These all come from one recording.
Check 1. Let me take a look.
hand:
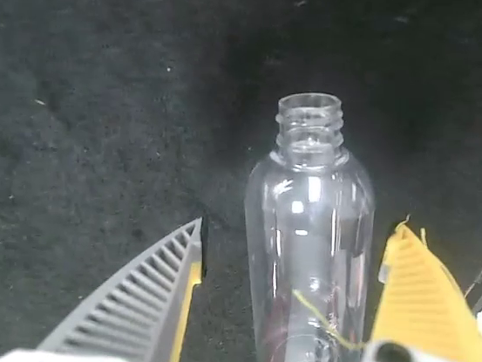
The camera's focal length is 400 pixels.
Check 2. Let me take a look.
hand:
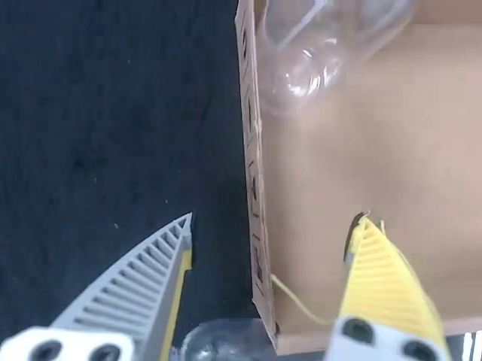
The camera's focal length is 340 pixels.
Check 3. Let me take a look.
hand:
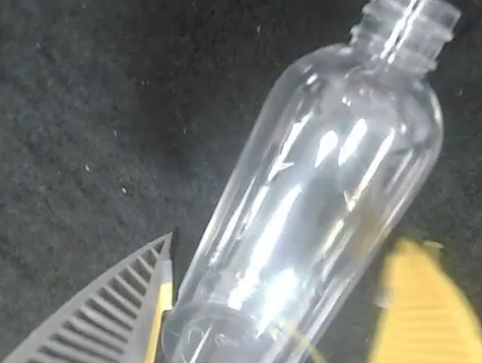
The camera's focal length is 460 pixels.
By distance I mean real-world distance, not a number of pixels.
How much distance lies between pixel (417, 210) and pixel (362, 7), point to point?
As the crow flies, pixel (417, 210) to pixel (362, 7) is 6.3 centimetres.
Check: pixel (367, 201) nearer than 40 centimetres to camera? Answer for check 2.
yep
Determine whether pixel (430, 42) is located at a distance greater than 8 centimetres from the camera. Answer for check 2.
yep
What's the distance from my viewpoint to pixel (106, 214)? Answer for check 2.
Pixel (106, 214) sits 17.2 centimetres from the camera.
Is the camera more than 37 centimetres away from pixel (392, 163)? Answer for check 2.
nope
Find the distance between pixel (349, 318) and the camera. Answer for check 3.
By my estimate, pixel (349, 318) is 16.2 centimetres from the camera.
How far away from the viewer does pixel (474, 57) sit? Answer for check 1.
The distance from the camera to pixel (474, 57) comes out to 12.8 centimetres.
